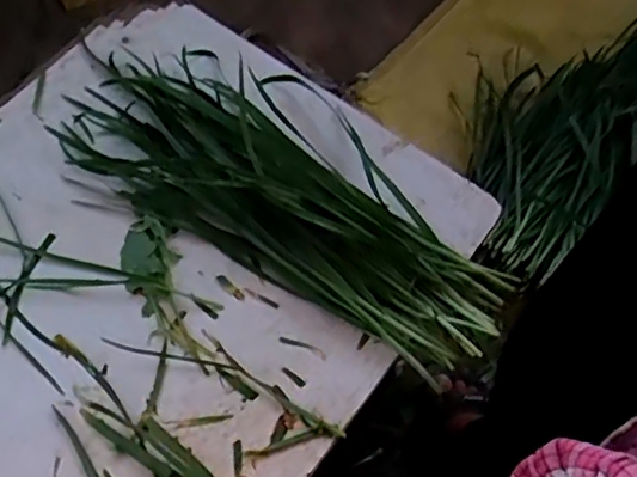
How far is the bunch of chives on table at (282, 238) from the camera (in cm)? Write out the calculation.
Edges: (63, 98), (492, 347)
Physical span ≈ 39.2 cm
Apparent span = sqrt((492 - 63)^2 + (347 - 98)^2) = 496 px
Focal length ≈ 680 px
Distance = focal length * physical span / apparent span = 680 * 39.2 / 496 = 53.7 cm
